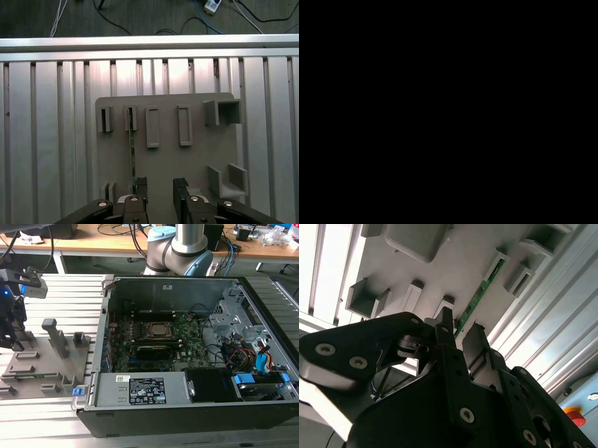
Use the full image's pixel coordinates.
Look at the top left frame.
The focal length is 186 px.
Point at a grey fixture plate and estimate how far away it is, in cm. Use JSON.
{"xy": [196, 158], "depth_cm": 27.3}
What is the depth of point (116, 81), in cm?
28.3
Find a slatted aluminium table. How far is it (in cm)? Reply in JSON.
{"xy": [47, 140], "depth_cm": 27.3}
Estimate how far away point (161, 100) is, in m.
0.27
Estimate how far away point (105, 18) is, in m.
1.14
